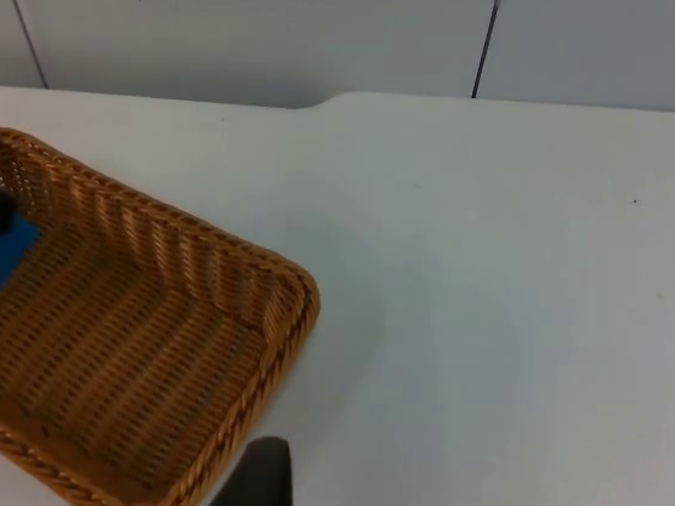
Q1. How far from the camera would you say point column 131, row 205 is in millimetres? Format: JSON
A1. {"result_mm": 514}

Q2. I'd like the distance from the camera to point column 118, row 374. Use millimetres. Format: JSON
A2. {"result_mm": 491}

Q3. Along the viewing direction, how far away is point column 635, row 231 in millimetres? Format: JSON
A3. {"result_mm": 605}

Q4. Is the camera more than 300 millimeters away from point column 259, row 198? Format: JSON
A4. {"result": true}

